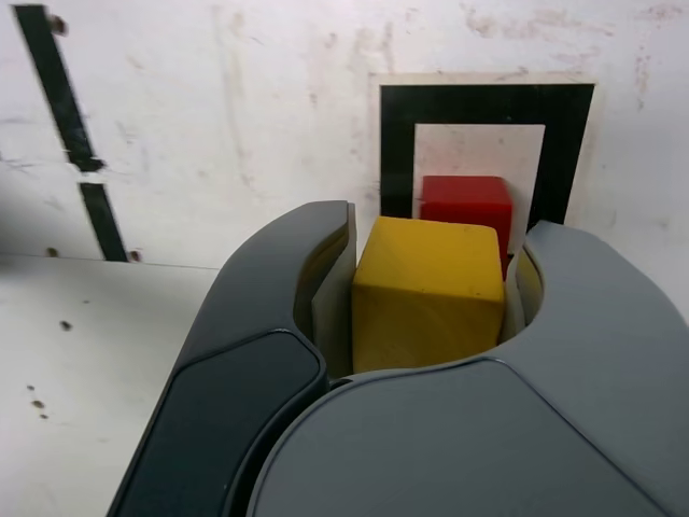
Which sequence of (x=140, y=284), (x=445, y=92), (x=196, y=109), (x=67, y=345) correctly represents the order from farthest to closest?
(x=67, y=345)
(x=140, y=284)
(x=196, y=109)
(x=445, y=92)

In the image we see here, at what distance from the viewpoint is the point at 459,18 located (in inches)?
7.24

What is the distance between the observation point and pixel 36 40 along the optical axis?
0.735ft

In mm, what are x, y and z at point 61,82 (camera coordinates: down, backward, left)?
(-99, -232, 156)

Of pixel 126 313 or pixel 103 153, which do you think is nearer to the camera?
pixel 103 153

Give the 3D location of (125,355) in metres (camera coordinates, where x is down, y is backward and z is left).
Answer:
(0.076, -0.328, 0.169)

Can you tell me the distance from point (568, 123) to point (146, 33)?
212mm

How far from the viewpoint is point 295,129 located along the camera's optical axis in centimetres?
22.0

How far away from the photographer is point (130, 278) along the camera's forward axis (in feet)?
0.950

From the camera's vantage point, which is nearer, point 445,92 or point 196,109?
point 445,92

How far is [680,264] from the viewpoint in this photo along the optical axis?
0.216 m

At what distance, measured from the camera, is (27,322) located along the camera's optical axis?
332 mm

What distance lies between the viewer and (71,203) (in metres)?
0.269

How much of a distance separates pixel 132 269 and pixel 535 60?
0.878ft

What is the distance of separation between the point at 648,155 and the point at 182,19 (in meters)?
0.233

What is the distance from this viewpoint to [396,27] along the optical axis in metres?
0.190

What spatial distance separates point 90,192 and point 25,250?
83 mm

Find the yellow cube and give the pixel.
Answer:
[429, 293]
